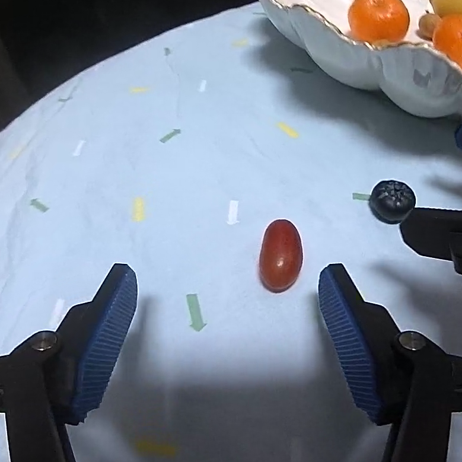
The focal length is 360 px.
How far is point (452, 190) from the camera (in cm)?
16.3
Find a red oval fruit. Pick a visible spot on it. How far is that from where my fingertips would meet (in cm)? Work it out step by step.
Where the fingertips would meet: pixel (228, 272), depth ~ 13.1 cm
Red oval fruit: pixel (280, 256), depth ~ 14.1 cm
Ahead = object depth - fingertip depth = 14.1 - 13.1 = 1.0 cm
Right of the fingertips ~ 2.1 cm
Down from the fingertips ~ -0.4 cm
Straight-line distance = sqrt(ahead**2 + right**2 + down**2) = sqrt(1.0**2 + 2.1**2 + (-0.4)**2) = 2.4 cm
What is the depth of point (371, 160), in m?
0.18
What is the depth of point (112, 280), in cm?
10.6
